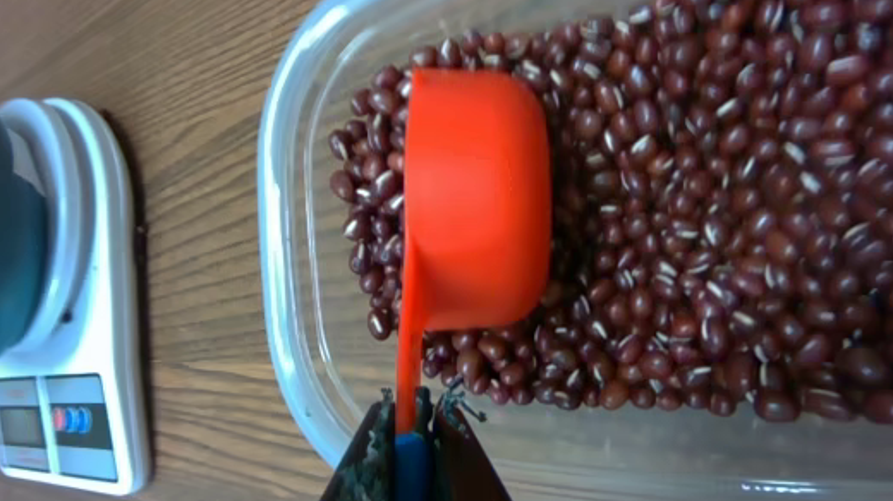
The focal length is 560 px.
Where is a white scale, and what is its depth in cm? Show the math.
Location: (64, 380)
Edge pixels: (47, 99), (71, 486)
Apparent size = sqrt((71 - 47)^2 + (486 - 99)^2) = 388 px
Physical size ≈ 21.2 cm
Distance = focal length * physical size / apparent size = 560 * 21.2 / 388 = 30.6 cm
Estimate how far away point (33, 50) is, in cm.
39.8
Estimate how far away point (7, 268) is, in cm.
25.4
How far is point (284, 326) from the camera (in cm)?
13.0
